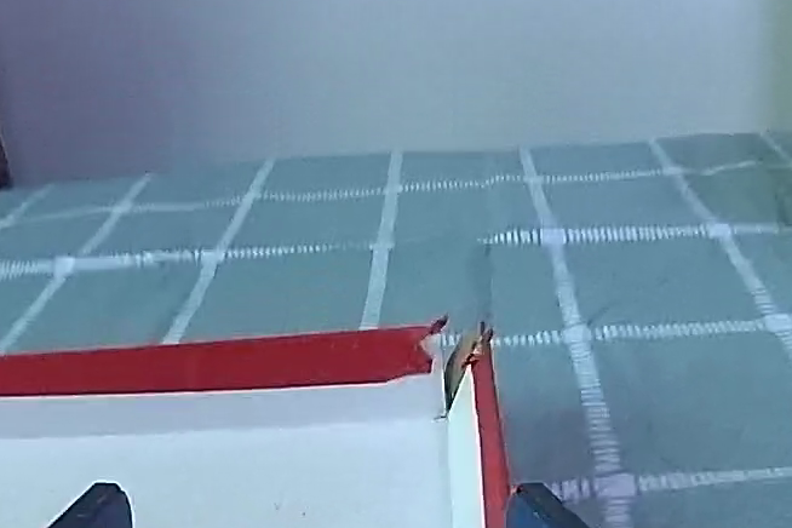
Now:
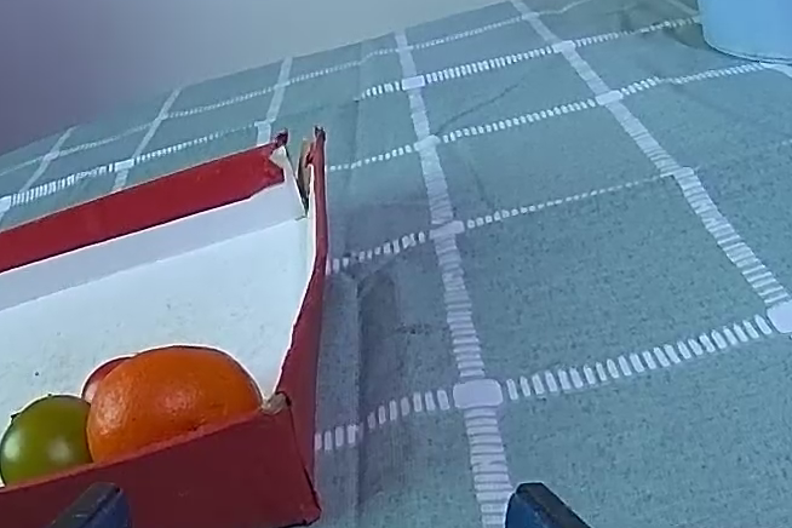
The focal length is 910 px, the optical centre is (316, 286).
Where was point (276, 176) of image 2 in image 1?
[423, 365]
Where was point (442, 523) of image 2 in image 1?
out of view
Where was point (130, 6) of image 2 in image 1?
[215, 29]
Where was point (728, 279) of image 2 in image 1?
out of view
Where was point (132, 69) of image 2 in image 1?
[204, 94]
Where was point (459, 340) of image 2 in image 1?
out of view
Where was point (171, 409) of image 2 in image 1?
out of view
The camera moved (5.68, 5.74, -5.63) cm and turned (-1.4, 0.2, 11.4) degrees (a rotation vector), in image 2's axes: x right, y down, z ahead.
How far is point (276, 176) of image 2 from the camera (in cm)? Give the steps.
In image 1: (423, 365)
Lens distortion: small
Corrected for the turn = (423, 365) rotated by (1.4, -0.2, -11.4) degrees = (431, 320)
Shift in x = 431 - 276 = 155 px
Pixels from centre = 431 - 316 = 115 px
Depth = (focal length * move right - pixels from centre * move ahead) / shift = (910 * 5.68 - 115 * (-5.63)) / 155 = (5168.8 - (-647.45)) / 155 = 5816.25 / 155 = 37.5 cm
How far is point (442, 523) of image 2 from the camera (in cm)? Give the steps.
In image 1: out of view, so can't triangulate
Depth ≈ 20.0 cm
